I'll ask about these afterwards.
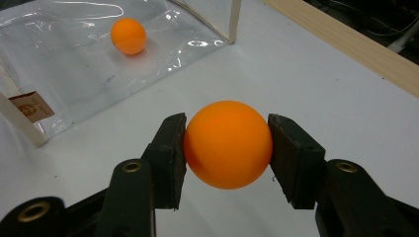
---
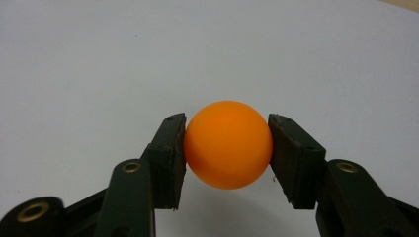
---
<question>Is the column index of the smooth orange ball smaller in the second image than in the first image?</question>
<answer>no</answer>
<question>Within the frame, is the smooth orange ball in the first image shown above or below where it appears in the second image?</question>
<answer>above</answer>
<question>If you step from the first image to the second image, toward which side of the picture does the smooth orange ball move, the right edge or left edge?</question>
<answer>right edge</answer>
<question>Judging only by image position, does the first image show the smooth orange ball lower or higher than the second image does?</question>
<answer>higher</answer>
